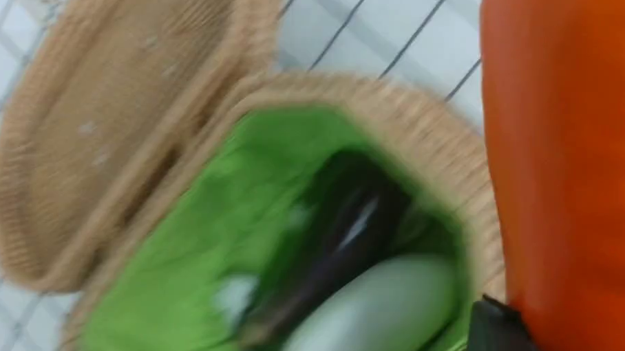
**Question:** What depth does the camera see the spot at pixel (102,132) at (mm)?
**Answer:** 414

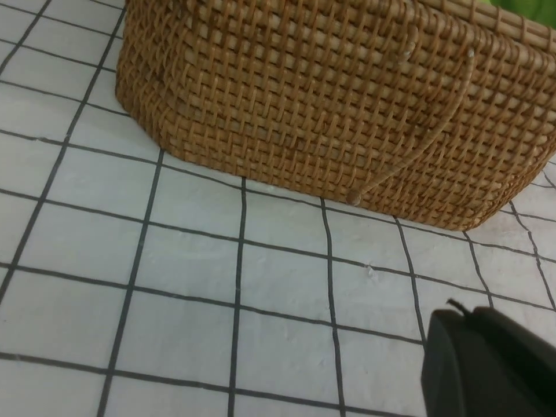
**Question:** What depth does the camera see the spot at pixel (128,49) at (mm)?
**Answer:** 286

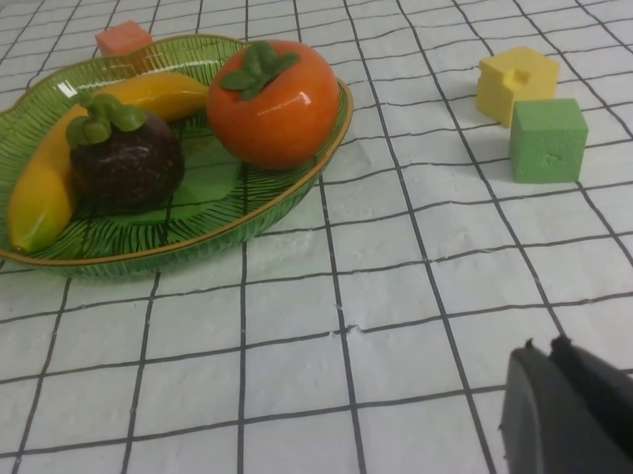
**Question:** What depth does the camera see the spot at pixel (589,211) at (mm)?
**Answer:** 318

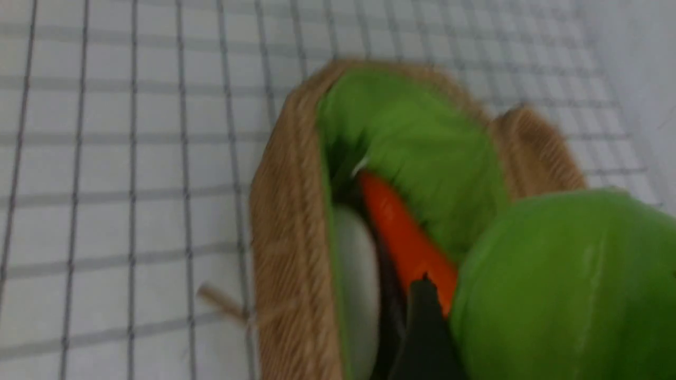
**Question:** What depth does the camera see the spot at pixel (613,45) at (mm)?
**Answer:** 662

